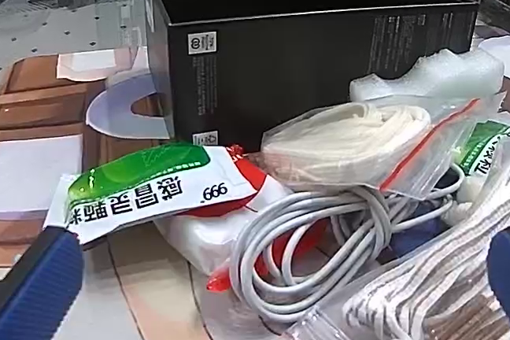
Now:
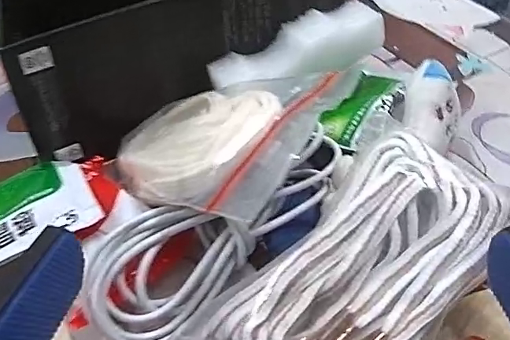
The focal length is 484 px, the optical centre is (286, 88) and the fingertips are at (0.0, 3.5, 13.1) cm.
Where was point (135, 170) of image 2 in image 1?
[285, 158]
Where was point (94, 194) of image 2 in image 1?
[242, 173]
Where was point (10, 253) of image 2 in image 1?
[152, 213]
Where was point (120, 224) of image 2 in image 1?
[270, 203]
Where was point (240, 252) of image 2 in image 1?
[377, 243]
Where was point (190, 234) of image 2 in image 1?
[325, 226]
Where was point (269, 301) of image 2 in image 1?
[415, 281]
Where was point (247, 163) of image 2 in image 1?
[412, 157]
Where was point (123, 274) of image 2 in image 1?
[270, 247]
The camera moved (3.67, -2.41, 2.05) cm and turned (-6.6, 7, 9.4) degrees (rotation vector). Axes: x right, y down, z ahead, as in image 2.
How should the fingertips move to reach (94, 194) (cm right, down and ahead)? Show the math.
Match in image 1: (242, 173)
Lens distortion: too large to triangulate
Estimated depth ≈ 17.3 cm
Right of the camera ≈ -7.4 cm
Down from the camera ≈ 4.1 cm
From the fingertips = (right, down, depth) - fingertips = (-7.4, 4.1, 17.3) - (0.0, 3.5, 13.1) = (-7.4, 0.6, 4.2) cm
Between the fingers? no
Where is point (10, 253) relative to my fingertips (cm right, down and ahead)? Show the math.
Match in image 1: (152, 213)
Lens distortion: too large to triangulate
Estimated depth ≈ 14.6 cm
Right of the camera ≈ -9.9 cm
Down from the camera ≈ 5.9 cm
From the fingertips = (right, down, depth) - fingertips = (-9.9, 5.9, 14.6) - (0.0, 3.5, 13.1) = (-9.9, 2.4, 1.5) cm
Between the fingers? no
